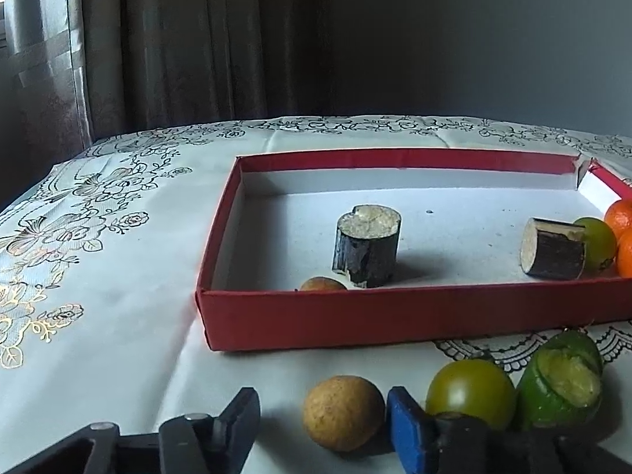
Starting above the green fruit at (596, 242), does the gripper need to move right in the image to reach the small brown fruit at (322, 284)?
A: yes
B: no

B: no

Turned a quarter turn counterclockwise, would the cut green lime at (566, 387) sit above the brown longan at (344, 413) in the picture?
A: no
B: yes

B: yes

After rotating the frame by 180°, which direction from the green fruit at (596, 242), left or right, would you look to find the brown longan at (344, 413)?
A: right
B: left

A: right

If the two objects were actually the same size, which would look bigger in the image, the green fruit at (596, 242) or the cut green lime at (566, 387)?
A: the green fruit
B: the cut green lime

B: the cut green lime

